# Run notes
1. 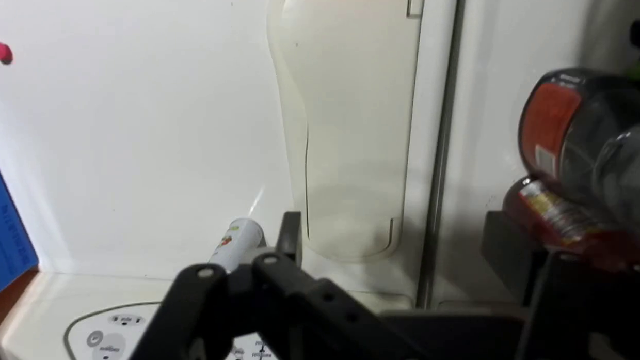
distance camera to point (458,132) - 37.2 centimeters
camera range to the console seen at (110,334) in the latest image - 44.6 centimeters
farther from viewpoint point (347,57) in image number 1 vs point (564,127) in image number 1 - point (347,57) in image number 1
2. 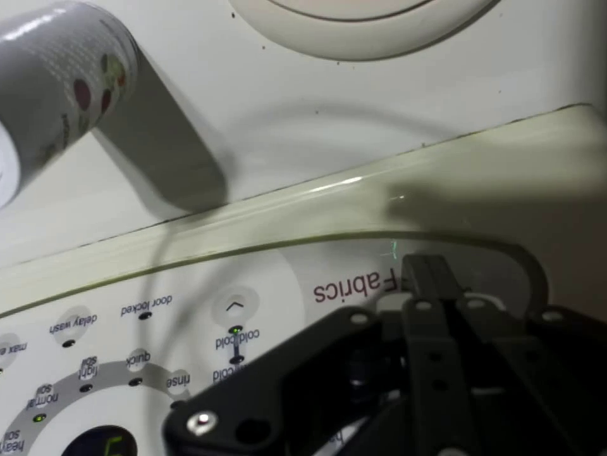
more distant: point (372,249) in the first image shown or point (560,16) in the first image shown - point (372,249) in the first image shown
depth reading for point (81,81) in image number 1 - 39.3 centimeters
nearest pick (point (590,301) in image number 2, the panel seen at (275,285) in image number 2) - point (590,301) in image number 2
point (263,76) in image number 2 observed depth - 19.4 centimeters
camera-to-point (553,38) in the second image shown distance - 17.9 centimeters
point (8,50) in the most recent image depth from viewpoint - 13.2 centimeters
